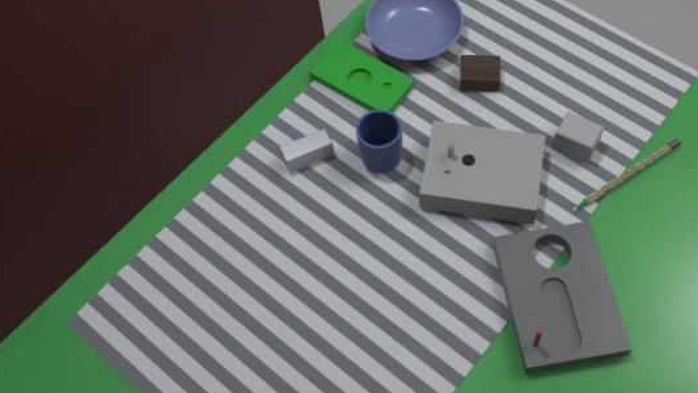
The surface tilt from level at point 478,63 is 0°.
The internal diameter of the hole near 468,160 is 1.4 cm.
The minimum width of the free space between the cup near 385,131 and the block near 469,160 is 2.7 cm.
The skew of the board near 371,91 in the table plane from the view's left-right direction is 36°.
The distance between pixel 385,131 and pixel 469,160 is 9.4 cm.
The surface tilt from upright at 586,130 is 90°.
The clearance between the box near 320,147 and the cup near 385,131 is 2.7 cm.
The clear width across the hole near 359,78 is 2.8 cm.
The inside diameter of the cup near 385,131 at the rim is 4.1 cm.
